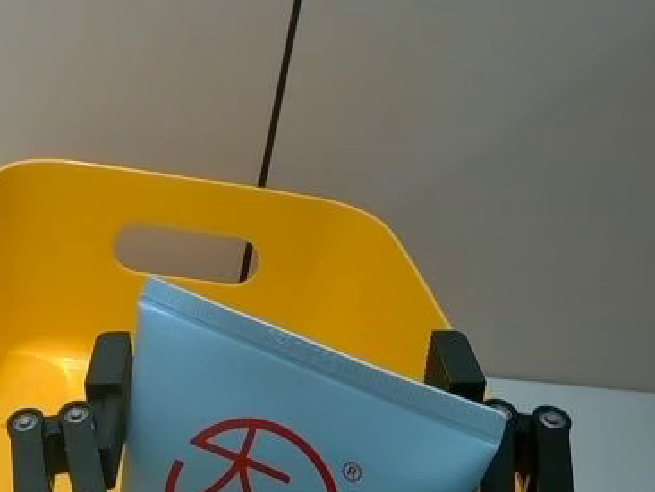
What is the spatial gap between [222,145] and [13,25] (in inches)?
4.96

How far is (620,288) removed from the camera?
0.48 meters

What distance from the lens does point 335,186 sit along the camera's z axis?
41.3 centimetres

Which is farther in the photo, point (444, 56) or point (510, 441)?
point (444, 56)

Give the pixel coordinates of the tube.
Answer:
(290, 432)

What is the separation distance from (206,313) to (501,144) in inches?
12.21

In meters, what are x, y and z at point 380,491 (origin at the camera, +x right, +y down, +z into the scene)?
(0.010, 0.051, 0.150)

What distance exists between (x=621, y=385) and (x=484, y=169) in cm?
21.2

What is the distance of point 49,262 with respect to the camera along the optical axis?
0.37 m

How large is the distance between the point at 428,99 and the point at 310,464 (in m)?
0.29

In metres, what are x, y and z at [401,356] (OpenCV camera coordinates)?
(0.032, 0.049, 0.319)

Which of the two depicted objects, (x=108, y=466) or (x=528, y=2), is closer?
(x=108, y=466)

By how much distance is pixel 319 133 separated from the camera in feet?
1.30

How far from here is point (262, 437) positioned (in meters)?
0.15

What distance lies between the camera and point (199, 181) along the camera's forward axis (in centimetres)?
36.9

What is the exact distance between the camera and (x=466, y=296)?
18.40 inches

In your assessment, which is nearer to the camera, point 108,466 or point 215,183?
point 108,466

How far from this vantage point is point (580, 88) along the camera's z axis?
16.20 inches
